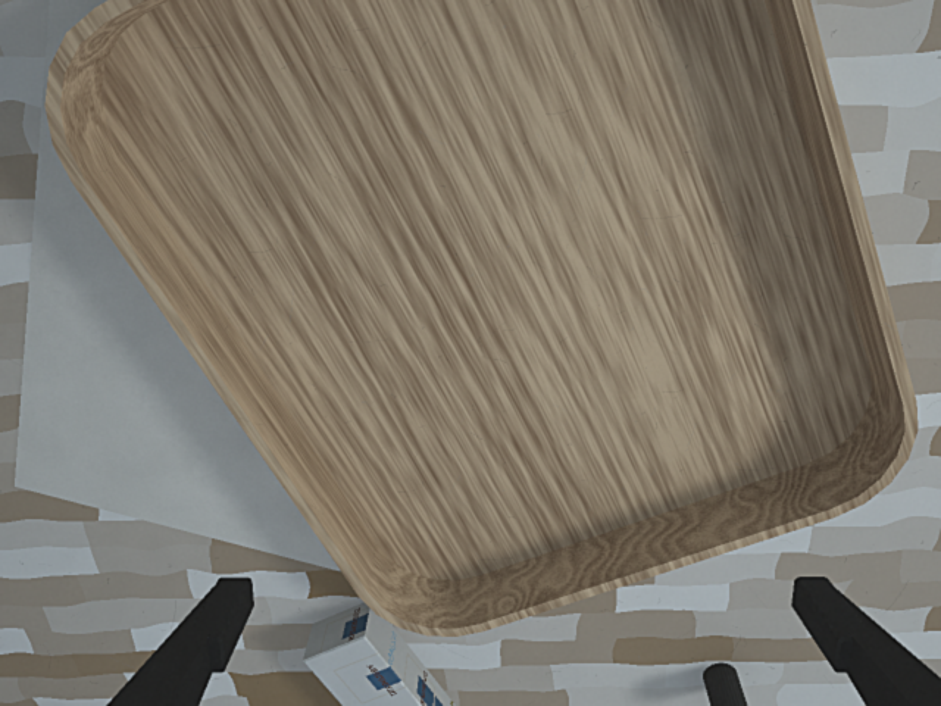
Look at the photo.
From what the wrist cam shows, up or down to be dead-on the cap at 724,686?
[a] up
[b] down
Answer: [b]
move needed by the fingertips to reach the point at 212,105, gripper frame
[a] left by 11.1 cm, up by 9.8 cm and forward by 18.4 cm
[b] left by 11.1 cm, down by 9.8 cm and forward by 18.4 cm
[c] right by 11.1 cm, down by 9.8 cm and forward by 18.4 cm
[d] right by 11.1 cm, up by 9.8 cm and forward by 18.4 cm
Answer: [a]
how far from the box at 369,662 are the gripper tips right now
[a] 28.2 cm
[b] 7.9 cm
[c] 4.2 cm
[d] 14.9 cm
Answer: [a]
